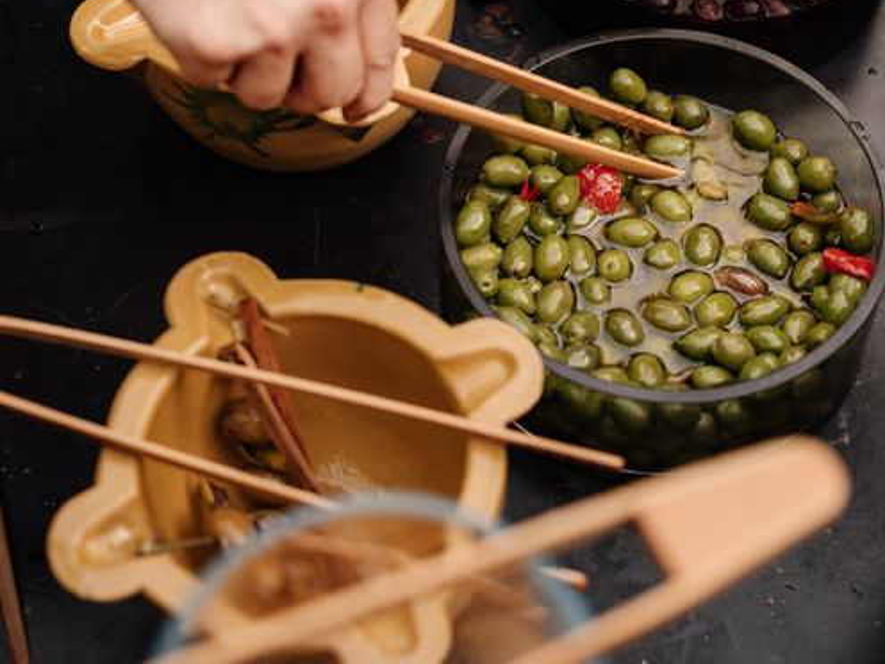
Input: what depth is the glass bowl of green olives seen at (675, 254) at
[inches]
Output: 44.7 inches
Input: what depth is the spot at (655, 138) at
[inches]
Output: 45.9 inches
Input: what depth is the spot at (561, 168) at
[inches]
Output: 46.0 inches
Input: what depth is the spot at (677, 352) at
[inches]
Output: 43.6 inches
